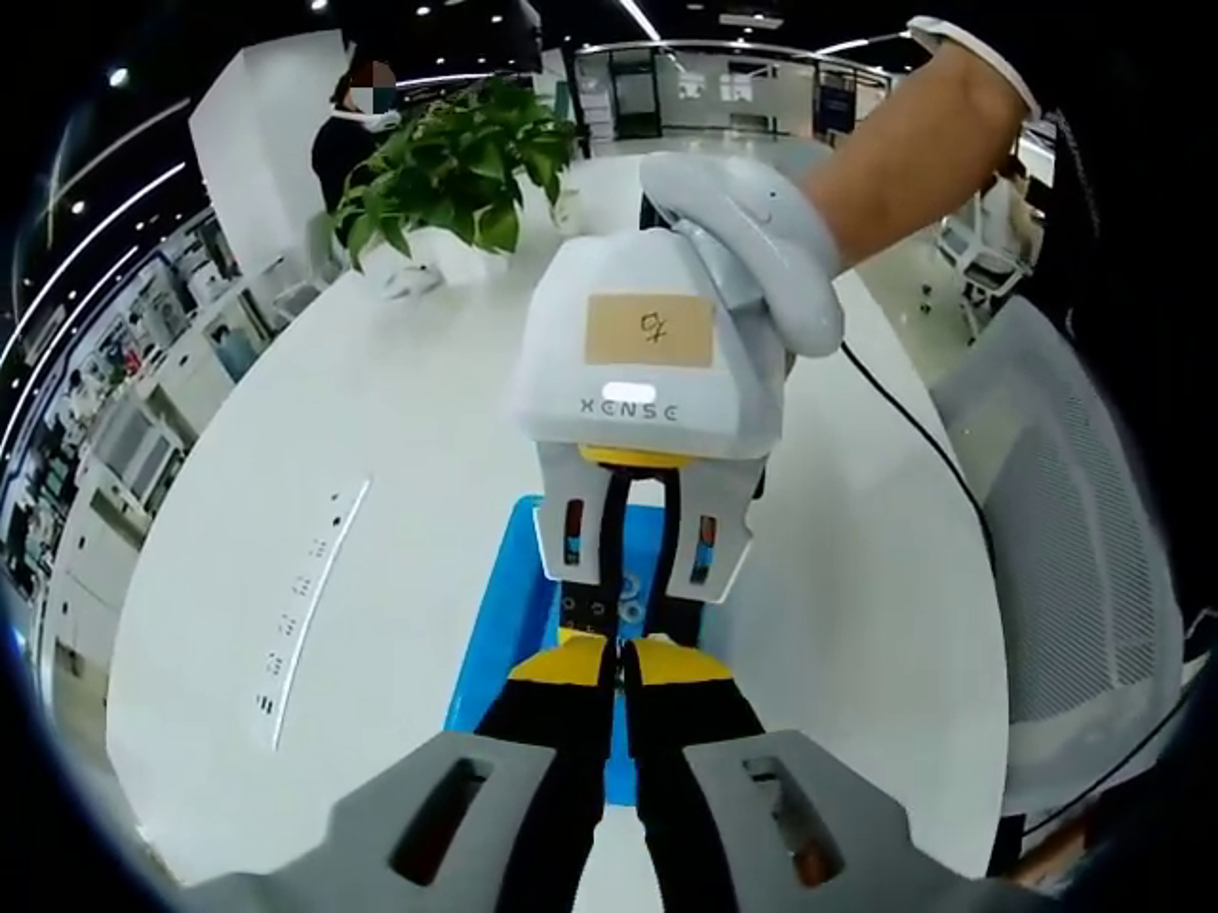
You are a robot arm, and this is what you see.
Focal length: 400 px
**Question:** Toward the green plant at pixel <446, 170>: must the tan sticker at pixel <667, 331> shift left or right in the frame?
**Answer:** left

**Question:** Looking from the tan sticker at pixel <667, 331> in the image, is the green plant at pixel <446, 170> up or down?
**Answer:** up

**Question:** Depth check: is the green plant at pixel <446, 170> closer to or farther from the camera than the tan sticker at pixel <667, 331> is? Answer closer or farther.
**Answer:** farther

